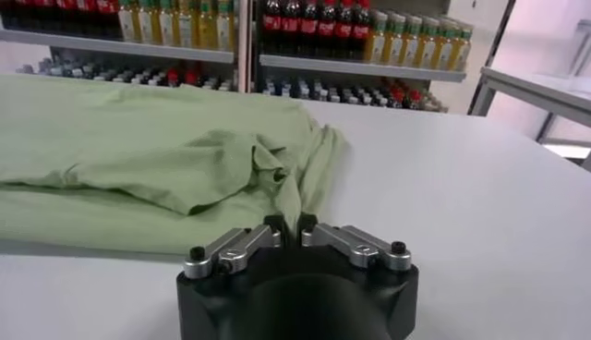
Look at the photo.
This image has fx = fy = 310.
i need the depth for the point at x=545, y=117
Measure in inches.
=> Its depth is about 86.8 inches.
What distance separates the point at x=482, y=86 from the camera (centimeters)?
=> Its depth is about 119.7 centimeters.
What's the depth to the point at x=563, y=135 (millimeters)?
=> 2269 millimeters or so.
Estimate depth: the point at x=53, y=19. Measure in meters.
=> 1.102 meters, roughly.
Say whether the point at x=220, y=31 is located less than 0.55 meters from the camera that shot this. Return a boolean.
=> False
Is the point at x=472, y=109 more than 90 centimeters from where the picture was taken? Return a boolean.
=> True
